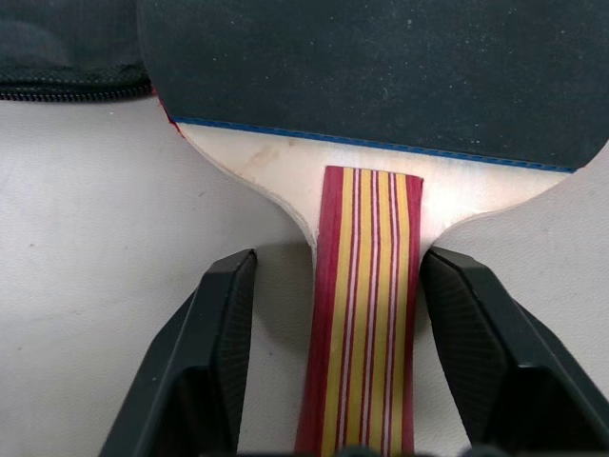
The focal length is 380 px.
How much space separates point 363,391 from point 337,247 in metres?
0.032

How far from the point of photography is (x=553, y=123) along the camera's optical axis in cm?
9.7

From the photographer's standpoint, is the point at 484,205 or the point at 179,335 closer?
the point at 179,335

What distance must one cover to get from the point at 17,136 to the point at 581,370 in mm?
153

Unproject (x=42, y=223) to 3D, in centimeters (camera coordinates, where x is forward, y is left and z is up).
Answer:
(10.9, 7.6, 0.1)

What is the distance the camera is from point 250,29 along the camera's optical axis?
0.091 m

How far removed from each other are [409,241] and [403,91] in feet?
0.123

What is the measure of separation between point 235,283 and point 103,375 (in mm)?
52

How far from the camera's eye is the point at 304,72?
0.092 m

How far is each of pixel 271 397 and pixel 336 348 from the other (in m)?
0.029

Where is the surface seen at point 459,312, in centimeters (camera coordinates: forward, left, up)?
(7.8, -3.3, -1.7)

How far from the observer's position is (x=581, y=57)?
9.6cm

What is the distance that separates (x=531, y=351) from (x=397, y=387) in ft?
0.097

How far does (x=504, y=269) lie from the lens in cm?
11.3

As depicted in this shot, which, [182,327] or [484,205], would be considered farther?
[484,205]

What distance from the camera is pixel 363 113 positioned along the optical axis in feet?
0.309

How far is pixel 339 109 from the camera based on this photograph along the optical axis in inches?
3.69

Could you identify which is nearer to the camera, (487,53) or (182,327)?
(182,327)

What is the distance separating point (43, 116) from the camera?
4.61 inches

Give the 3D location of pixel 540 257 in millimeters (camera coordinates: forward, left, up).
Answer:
(114, -73, -9)

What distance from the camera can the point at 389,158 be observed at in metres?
0.097
